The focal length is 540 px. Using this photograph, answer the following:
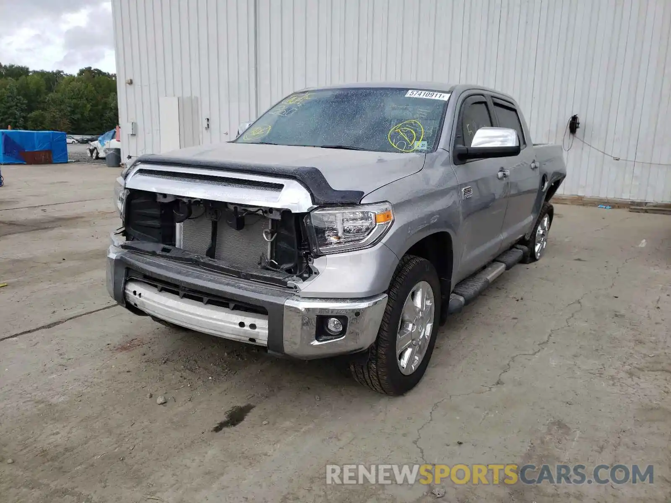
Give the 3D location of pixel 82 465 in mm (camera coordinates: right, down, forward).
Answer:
(-1221, 1033, 2588)

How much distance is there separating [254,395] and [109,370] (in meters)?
1.05

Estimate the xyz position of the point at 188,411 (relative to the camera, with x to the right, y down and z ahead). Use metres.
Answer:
(-0.85, 0.92, 3.08)

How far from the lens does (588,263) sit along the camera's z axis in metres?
6.61

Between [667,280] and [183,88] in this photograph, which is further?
[183,88]

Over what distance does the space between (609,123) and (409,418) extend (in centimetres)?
1079

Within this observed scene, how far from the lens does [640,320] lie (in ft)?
15.2

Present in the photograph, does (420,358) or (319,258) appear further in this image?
(420,358)

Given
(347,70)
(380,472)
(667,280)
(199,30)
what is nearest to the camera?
(380,472)

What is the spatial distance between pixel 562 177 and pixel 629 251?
5.15ft

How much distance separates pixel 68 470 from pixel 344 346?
1440 mm

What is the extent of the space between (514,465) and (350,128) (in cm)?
242

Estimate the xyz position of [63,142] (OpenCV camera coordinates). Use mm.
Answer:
(-11291, -4525, 22297)

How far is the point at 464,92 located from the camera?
4.21 meters

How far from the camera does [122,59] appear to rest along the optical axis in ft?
62.1

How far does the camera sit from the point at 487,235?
14.1 feet

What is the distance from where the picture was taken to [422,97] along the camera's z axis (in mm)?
4047

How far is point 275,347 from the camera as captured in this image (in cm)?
268

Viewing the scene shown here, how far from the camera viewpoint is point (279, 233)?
2.89 meters

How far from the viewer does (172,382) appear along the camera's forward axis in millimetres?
3406

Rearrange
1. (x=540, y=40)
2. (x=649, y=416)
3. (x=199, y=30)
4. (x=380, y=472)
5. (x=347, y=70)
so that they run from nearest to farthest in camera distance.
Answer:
(x=380, y=472) → (x=649, y=416) → (x=540, y=40) → (x=347, y=70) → (x=199, y=30)

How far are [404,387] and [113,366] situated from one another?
1.96 metres

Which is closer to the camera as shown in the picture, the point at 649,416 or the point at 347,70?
the point at 649,416
